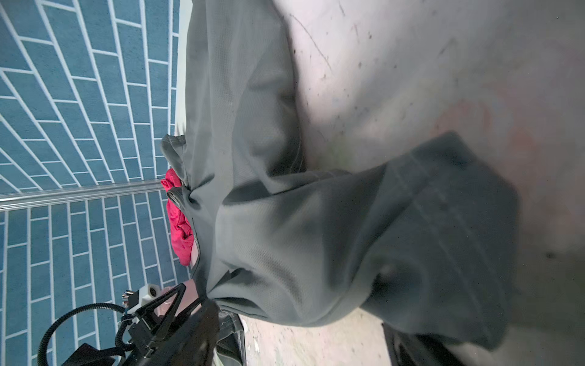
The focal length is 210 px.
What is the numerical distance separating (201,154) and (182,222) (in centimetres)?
34.3

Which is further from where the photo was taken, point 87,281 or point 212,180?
point 87,281

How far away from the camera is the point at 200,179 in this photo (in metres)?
0.30

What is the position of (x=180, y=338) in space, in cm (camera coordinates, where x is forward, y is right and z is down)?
(7.0, -4.0, 4.8)

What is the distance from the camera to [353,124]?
9.7 cm

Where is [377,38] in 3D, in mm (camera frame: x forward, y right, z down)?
(83, 32, -57)

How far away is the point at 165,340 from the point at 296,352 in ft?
0.95

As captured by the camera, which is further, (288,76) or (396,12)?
(288,76)

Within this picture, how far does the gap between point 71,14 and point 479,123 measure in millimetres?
535

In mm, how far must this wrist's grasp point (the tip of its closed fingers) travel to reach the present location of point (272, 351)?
167

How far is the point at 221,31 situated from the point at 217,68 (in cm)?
2.3

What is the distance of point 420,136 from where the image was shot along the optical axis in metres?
0.07

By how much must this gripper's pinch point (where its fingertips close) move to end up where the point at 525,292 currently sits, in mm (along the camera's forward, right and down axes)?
(-35, 67, -23)

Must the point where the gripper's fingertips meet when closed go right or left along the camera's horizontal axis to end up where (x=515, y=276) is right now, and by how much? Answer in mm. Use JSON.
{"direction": "right", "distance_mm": 65}

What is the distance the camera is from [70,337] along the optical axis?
545mm

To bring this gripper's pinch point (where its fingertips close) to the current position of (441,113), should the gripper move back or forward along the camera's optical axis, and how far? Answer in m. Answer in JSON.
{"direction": "back", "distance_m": 0.025}

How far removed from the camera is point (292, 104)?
121mm

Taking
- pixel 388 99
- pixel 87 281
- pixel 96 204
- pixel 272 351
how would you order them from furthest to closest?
pixel 96 204 → pixel 87 281 → pixel 272 351 → pixel 388 99

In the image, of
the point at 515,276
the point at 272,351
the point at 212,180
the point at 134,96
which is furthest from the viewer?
the point at 134,96

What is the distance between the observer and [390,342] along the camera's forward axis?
8.4 centimetres

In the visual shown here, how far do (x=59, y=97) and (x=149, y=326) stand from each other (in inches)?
17.94

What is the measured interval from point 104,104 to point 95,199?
39.3 centimetres

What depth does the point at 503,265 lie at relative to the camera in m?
0.06

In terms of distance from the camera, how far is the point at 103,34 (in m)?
0.35

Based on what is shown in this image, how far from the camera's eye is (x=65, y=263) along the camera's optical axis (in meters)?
0.60

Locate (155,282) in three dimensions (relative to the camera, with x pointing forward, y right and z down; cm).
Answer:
(68.1, -47.0, 28.5)
